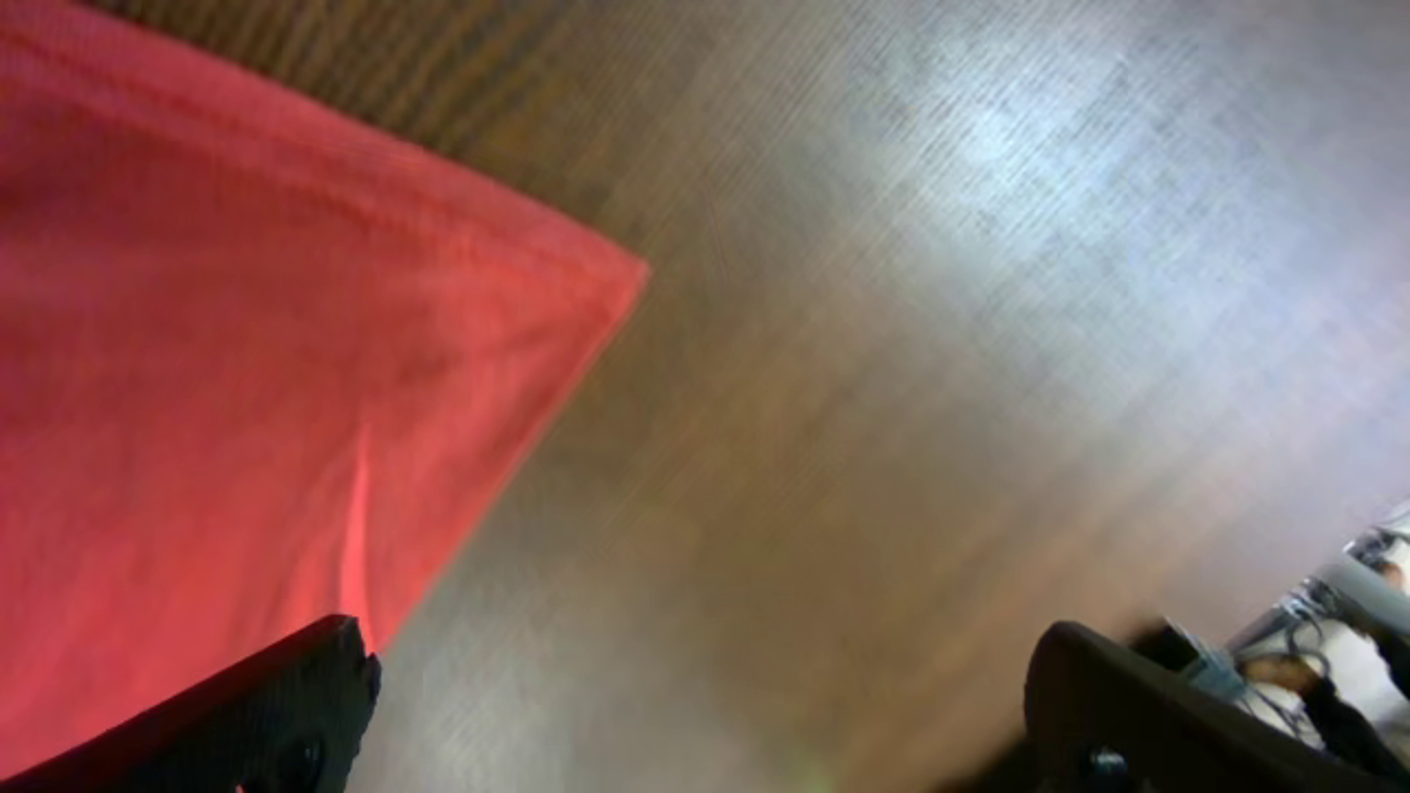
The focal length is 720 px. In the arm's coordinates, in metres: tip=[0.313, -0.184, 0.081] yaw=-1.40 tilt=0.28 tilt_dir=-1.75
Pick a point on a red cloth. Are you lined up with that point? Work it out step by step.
Red cloth: pixel (311, 320)
Where the gripper would land: (601, 357)
Offset right in the picture ≈ -0.060 m
Offset up in the picture ≈ 0.016 m
Picture right, in the arm's axes = (cos(yaw), sin(yaw)) = (cos(-1.40), sin(-1.40)) = (0.170, -0.985)
Picture up, in the arm's axes = (-sin(yaw), cos(yaw)) = (0.985, 0.170)
Move = offset right × picture right + offset up × picture up = -0.060 × (0.170, -0.985) + 0.016 × (0.985, 0.170) = (0.006, 0.062) m
New position = tip + move = (0.313, -0.184) + (0.006, 0.062) = (0.319, -0.122) m
Length of the move = √(0.006² + 0.062²) = 0.062 m
Lined up (within 0.02 m)? 0.062 ≥ 0.02, so no
